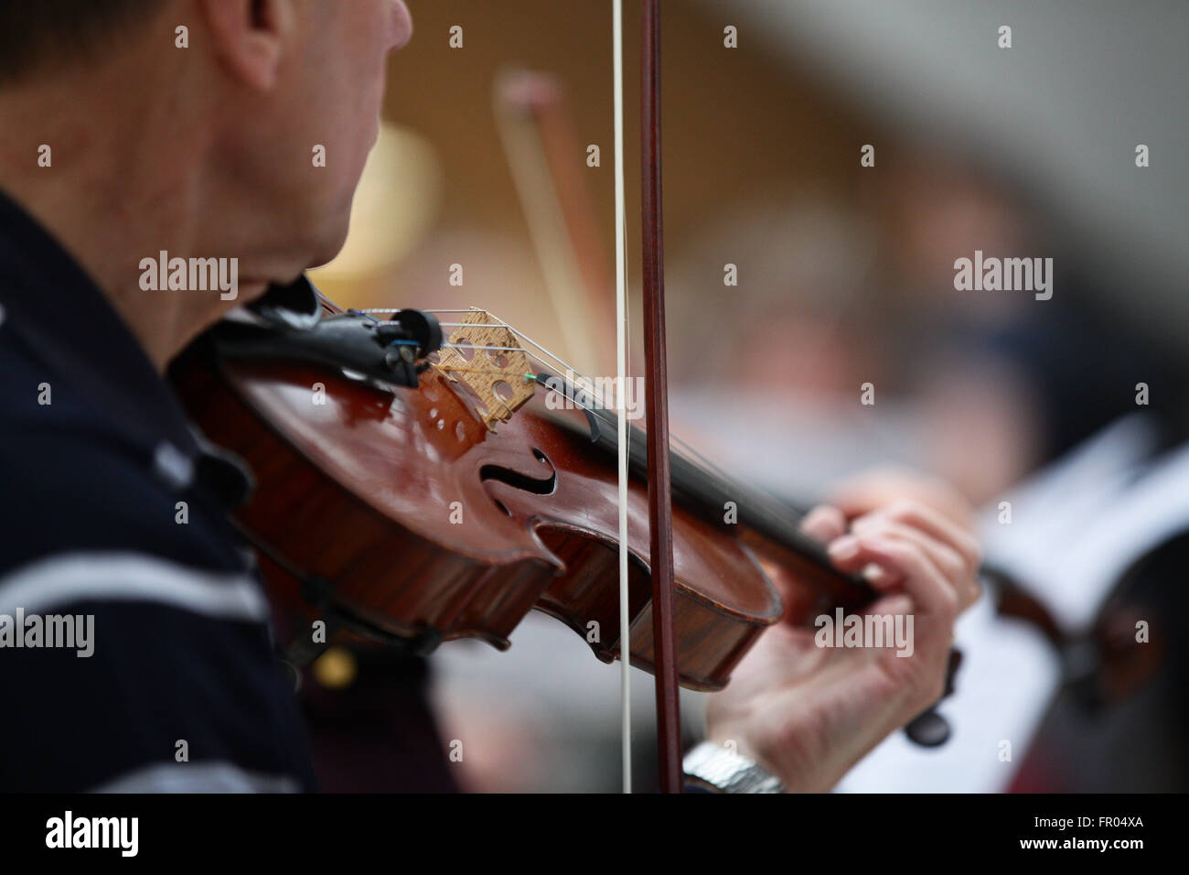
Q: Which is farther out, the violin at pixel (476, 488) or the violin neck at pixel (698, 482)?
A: The violin neck is more distant.
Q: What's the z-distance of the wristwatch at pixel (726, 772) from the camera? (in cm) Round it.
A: Around 68 centimetres.
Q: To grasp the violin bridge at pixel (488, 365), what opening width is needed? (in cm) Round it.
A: 4 centimetres
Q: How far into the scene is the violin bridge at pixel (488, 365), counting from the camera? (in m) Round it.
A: The violin bridge at pixel (488, 365) sits about 0.59 metres away.
